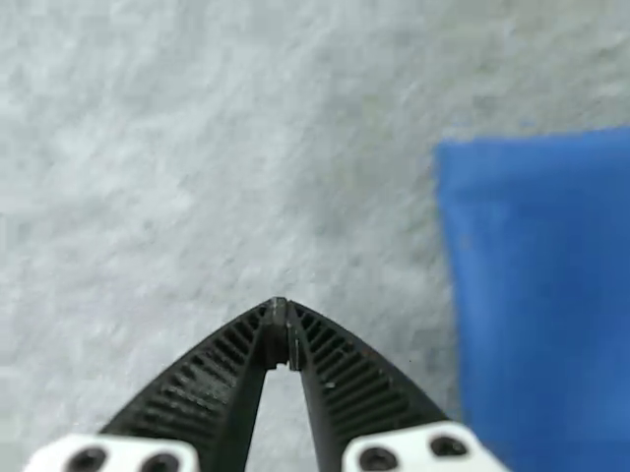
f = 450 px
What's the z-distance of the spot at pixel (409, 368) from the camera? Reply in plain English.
The photo places the spot at pixel (409, 368) at a depth of 16.7 cm.
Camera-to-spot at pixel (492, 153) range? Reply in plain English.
Looking through the camera, the spot at pixel (492, 153) is about 14.5 cm away.
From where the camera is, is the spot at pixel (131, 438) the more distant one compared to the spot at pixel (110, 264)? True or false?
False
